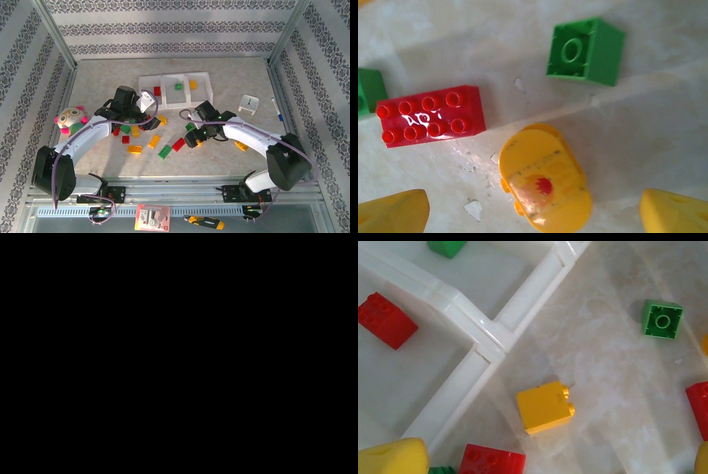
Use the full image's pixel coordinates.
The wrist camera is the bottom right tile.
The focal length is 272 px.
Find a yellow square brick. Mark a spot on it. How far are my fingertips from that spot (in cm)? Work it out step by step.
Where the fingertips would meet: pixel (561, 454), depth ≈ 9.4 cm
Yellow square brick: pixel (545, 407), depth ≈ 21.9 cm
Ahead = object depth − fingertip depth = 21.9 − 9.4 = 12.5 cm
Right of the fingertips ≈ -1.2 cm
Down from the fingertips ≈ 0.7 cm
Total distance = √(ahead² + right² + down²) = √(12.5² + (-1.2)² + 0.7²) = 12.6 cm
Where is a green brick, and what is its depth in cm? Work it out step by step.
Pixel: (662, 318)
Edge pixels: (659, 337), (664, 302)
Size in the image = √((664 − 659)² + (337 − 302)²) = 35 px
True size ≈ 3.4 cm
Depth = focal length × true size ÷ size in the image = 272 × 3.4 ÷ 35 = 26.4 cm
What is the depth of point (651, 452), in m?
0.23
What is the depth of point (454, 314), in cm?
20.3
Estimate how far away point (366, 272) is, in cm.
22.8
